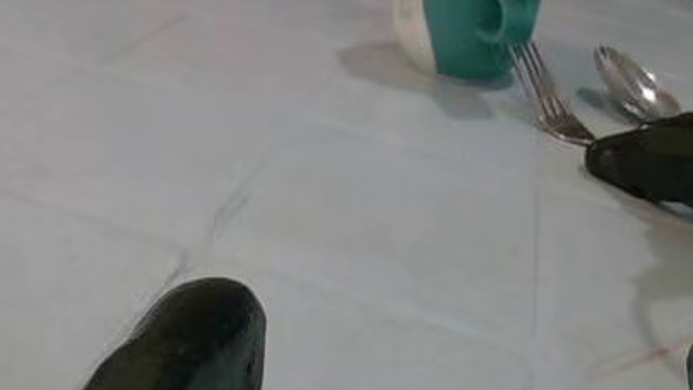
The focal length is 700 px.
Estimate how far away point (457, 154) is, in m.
0.307
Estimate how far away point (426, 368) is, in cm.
19.7
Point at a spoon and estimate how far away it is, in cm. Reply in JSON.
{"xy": [635, 91], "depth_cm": 36.4}
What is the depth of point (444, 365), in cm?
19.9
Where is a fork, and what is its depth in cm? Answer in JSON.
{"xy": [556, 118], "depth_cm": 34.9}
